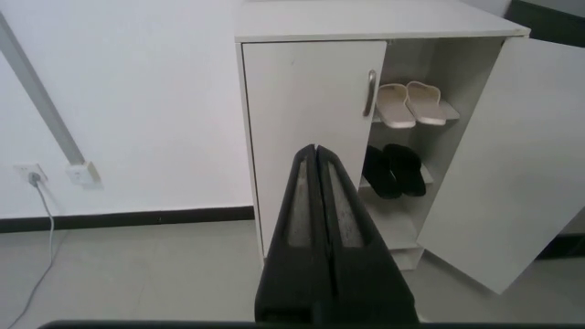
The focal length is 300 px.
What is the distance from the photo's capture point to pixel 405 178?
0.787 meters

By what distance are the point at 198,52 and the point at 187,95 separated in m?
0.121

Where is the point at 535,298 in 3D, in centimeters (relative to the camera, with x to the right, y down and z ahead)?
(75.0, 40.3, 92.2)

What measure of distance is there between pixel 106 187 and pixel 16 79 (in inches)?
14.89

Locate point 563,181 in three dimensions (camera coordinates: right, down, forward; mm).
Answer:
(510, 26, 561)

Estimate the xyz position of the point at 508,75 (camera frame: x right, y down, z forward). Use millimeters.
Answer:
(391, -167, 540)

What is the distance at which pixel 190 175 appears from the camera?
973 millimetres

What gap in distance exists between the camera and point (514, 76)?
535mm

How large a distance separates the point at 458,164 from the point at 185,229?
0.895 meters

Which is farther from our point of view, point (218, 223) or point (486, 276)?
point (218, 223)

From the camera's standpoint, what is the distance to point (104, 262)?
0.992m

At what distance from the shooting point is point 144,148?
0.896 m

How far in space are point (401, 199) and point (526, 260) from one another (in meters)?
0.384

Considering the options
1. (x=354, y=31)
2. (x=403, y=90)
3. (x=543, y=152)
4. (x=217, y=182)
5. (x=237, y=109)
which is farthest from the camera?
(x=217, y=182)

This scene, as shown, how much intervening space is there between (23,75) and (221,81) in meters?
0.468

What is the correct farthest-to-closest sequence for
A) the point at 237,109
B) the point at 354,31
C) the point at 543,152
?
the point at 237,109 > the point at 543,152 > the point at 354,31

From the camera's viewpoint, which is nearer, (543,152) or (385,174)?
(543,152)

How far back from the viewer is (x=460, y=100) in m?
0.673

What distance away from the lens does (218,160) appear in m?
0.945

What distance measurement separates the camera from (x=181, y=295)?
0.912 meters

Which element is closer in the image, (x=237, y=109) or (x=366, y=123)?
(x=366, y=123)

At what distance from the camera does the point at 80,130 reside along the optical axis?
0.843 m

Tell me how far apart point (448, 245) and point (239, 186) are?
0.655m
